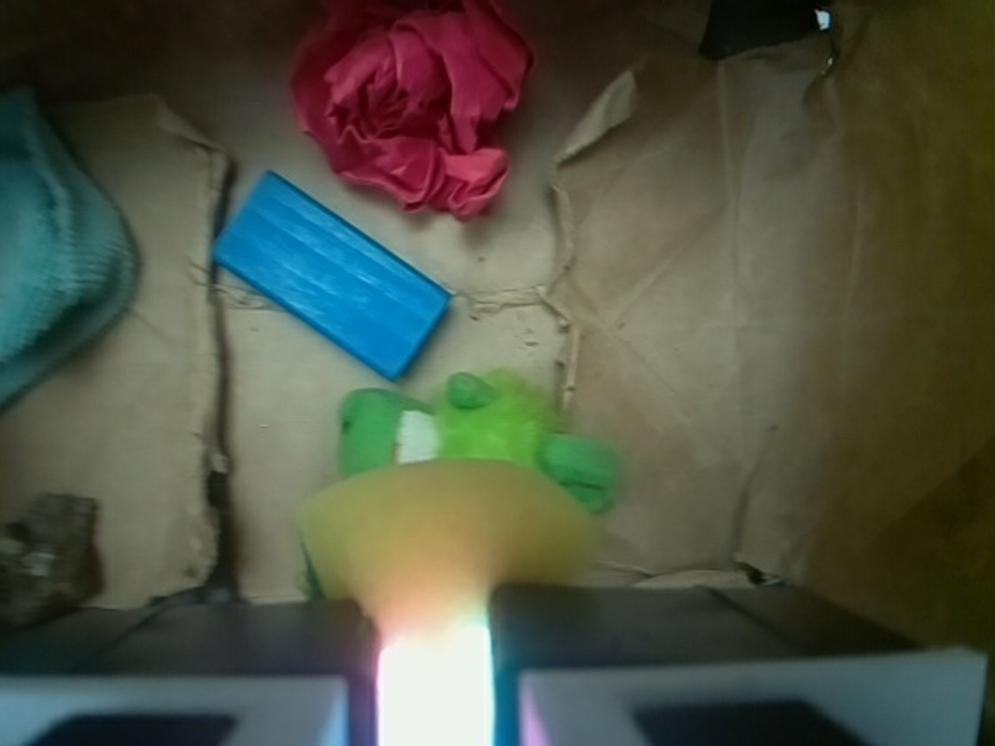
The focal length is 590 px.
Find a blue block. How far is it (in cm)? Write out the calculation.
Position in the image: (288, 247)
Opposite edges: (239, 213), (425, 340)
Span in the image = sqrt((425 - 239)**2 + (340 - 213)**2) = 225 px
Real span ~ 6.3 cm
Distance = focal length * real span / span in the image = 590 * 6.3 / 225 = 16.5 cm
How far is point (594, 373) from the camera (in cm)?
17.7
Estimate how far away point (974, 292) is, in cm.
10.6
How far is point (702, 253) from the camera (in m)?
0.170
